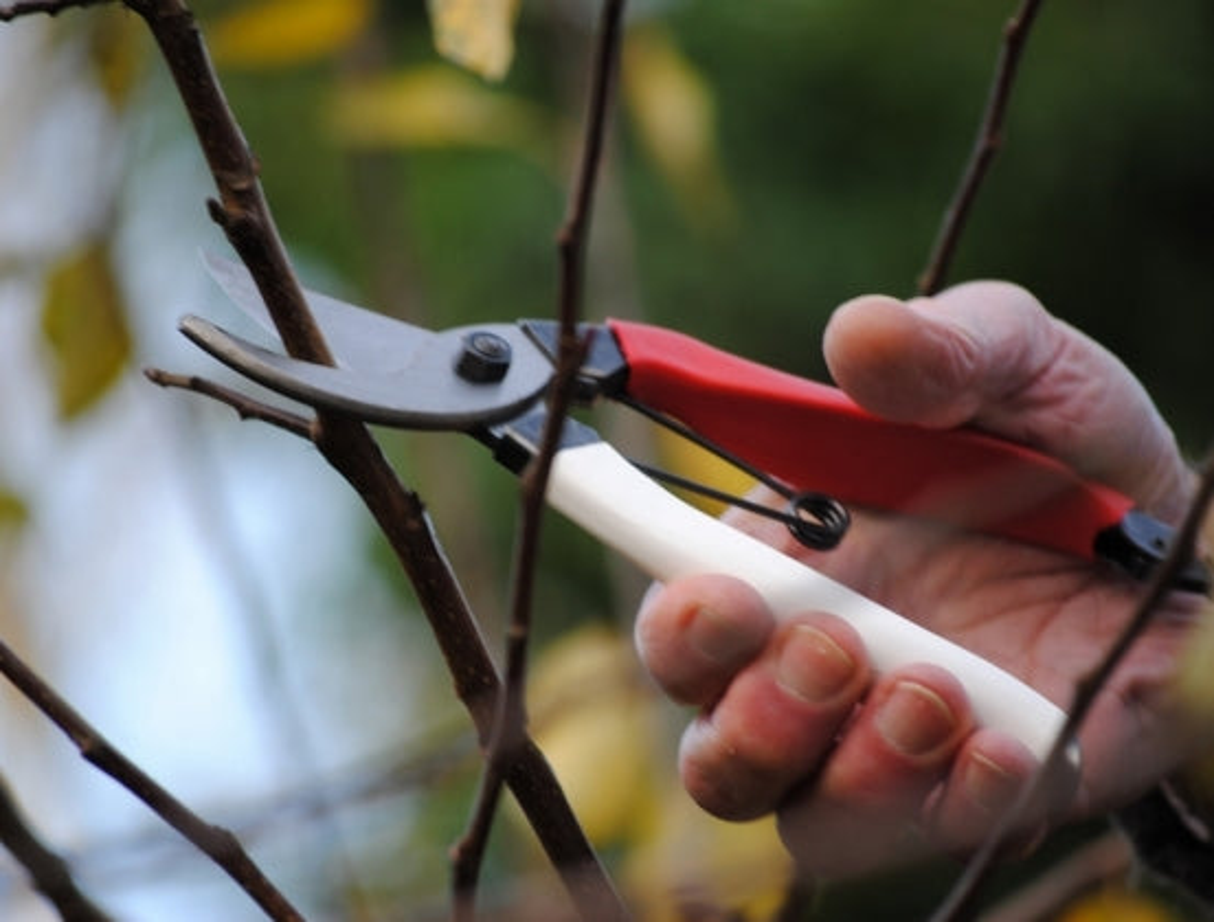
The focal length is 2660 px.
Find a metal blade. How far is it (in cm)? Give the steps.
Position in the image: (400, 385)
Endpoints: (181, 328), (541, 389)
Apparent size = sqrt((541 - 181)^2 + (389 - 328)^2) = 365 px
True size: about 6.6 cm
Depth = focal length * true size / apparent size = 2660 * 6.6 / 365 = 48.1 cm
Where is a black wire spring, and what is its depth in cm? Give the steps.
Position in the image: (795, 512)
Endpoints: (617, 398), (844, 534)
Apparent size = sqrt((844 - 617)^2 + (534 - 398)^2) = 265 px
True size: about 5.2 cm
Depth = focal length * true size / apparent size = 2660 * 5.2 / 265 = 52.2 cm
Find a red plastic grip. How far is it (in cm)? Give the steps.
Position in the image: (863, 448)
Endpoints: (613, 330), (1105, 527)
Apparent size = sqrt((1105 - 613)^2 + (527 - 330)^2) = 530 px
True size: about 10.7 cm
Depth = focal length * true size / apparent size = 2660 * 10.7 / 530 = 53.7 cm
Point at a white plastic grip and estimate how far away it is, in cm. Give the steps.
Position in the image: (776, 582)
Endpoints: (556, 468), (1061, 723)
Apparent size = sqrt((1061 - 556)^2 + (723 - 468)^2) = 566 px
True size: about 10.4 cm
Depth = focal length * true size / apparent size = 2660 * 10.4 / 566 = 48.9 cm
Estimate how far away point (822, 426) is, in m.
0.532
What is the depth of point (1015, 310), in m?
0.563
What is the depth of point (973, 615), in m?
0.581
